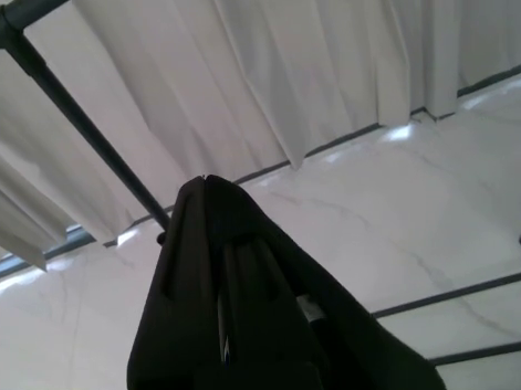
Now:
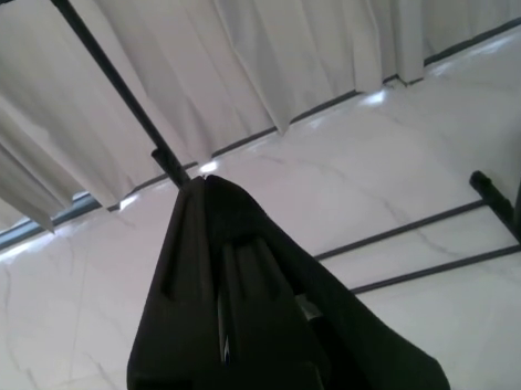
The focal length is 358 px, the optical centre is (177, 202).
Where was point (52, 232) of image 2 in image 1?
[43, 267]
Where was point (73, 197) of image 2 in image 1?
[67, 229]
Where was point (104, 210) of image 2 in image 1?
[100, 245]
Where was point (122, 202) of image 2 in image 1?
[120, 237]
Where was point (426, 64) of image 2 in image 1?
[458, 97]
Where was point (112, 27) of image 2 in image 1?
[109, 54]
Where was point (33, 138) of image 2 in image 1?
[21, 174]
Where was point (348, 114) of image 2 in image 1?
[370, 150]
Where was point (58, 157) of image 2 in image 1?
[49, 193]
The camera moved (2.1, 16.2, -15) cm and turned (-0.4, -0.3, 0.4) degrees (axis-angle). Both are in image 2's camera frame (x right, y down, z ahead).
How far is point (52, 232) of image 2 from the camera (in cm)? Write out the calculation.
Same point in image 1: (43, 267)
Lens distortion: small
With the camera's turn undone = (43, 267) rotated by (0.4, 0.3, -0.4) degrees = (46, 265)
Disparity in y = 265 − 232 = 33 px
Pixels from centre = 265 − 202 = 63 px
Depth = (focal length × move down − pixels from centre × move ahead) / disparity = (358 × 16.2 − 63 × (-15)) / 33 = (5799.6 − (-945)) / 33 = 6744.6 / 33 = 204.4 cm
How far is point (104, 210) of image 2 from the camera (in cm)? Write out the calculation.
Same point in image 1: (100, 245)
Lens distortion: small
With the camera's turn undone = (100, 245) rotated by (0.4, 0.3, -0.4) degrees = (102, 243)
Disparity in y = 243 − 210 = 33 px
Pixels from centre = 243 − 202 = 41 px
Depth = (focal length × move down − pixels from centre × move ahead) / disparity = (358 × 16.2 − 41 × (-15)) / 33 = (5799.6 − (-615)) / 33 = 6414.6 / 33 = 194.4 cm
